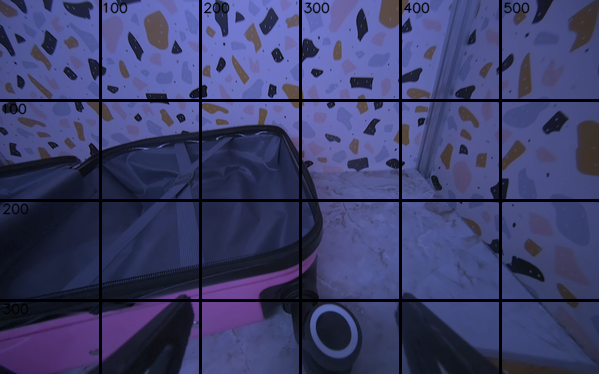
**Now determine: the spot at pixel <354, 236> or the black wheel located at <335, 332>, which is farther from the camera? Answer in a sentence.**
Measured from the camera, the farther of the spot at pixel <354, 236> and the black wheel located at <335, 332> is the spot at pixel <354, 236>.

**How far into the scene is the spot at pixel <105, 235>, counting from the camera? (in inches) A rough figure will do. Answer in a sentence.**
In this image, the depth of the spot at pixel <105, 235> is roughly 15 inches.

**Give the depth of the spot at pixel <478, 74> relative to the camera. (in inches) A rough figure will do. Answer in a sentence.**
Seen from the camera, the spot at pixel <478, 74> lies at a depth of 15 inches.

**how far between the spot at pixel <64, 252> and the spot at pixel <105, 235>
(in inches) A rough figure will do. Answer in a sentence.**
The Euclidean distance from the spot at pixel <64, 252> to the spot at pixel <105, 235> measures 2 inches.

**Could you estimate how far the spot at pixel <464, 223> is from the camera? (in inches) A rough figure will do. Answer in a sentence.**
The spot at pixel <464, 223> has a depth from the camera of 14 inches.

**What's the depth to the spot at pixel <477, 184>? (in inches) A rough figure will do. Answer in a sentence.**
In this image, the depth of the spot at pixel <477, 184> is roughly 16 inches.

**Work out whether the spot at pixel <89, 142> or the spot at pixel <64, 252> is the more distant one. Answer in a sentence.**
Depth comparison of the spot at pixel <89, 142> and the spot at pixel <64, 252>: the farther is the spot at pixel <89, 142>.

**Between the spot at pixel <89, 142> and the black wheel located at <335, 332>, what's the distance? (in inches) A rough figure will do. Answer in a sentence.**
The direct distance between the spot at pixel <89, 142> and the black wheel located at <335, 332> works out to 29 inches.

